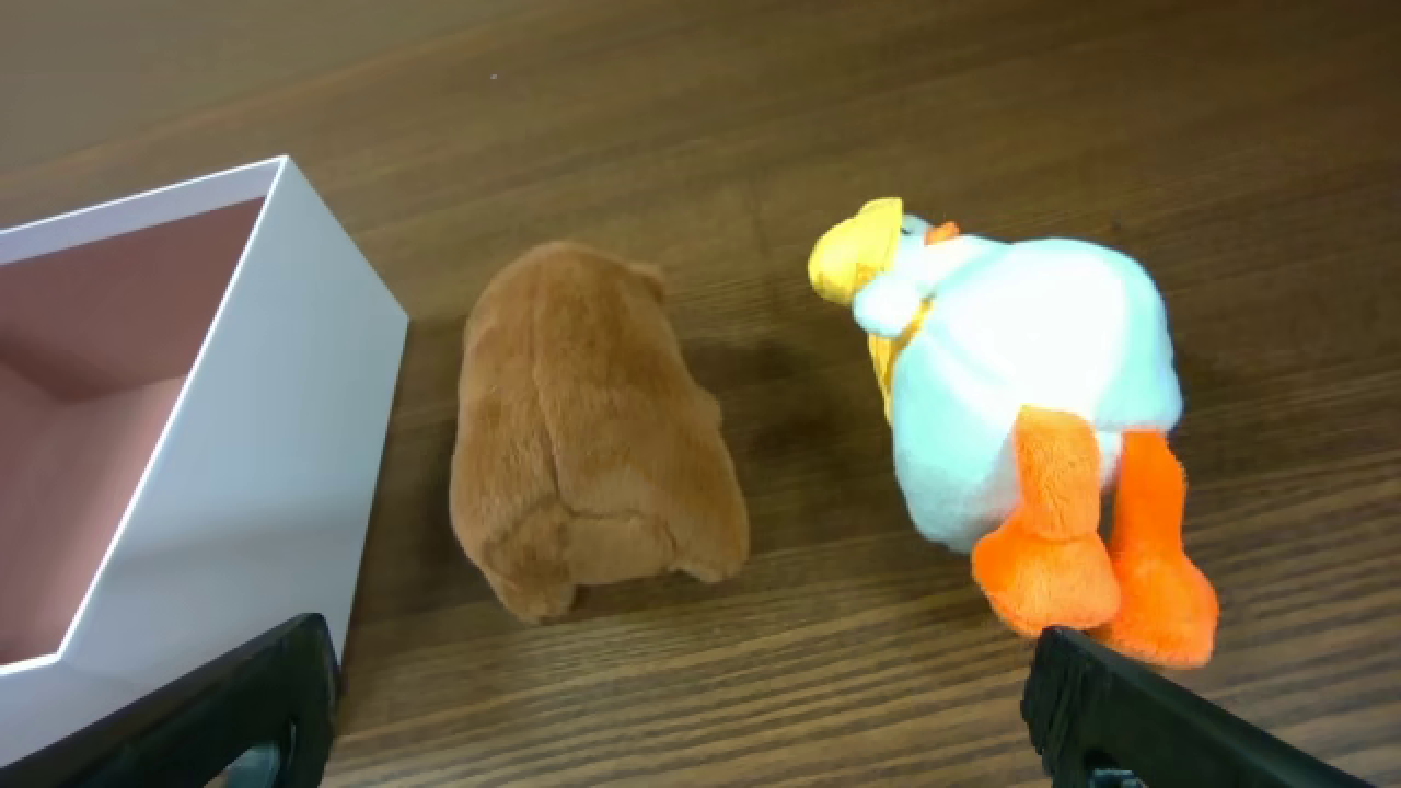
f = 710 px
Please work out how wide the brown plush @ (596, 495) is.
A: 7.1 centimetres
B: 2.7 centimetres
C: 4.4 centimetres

A

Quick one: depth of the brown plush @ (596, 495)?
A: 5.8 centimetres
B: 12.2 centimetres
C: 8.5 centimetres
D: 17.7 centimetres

D

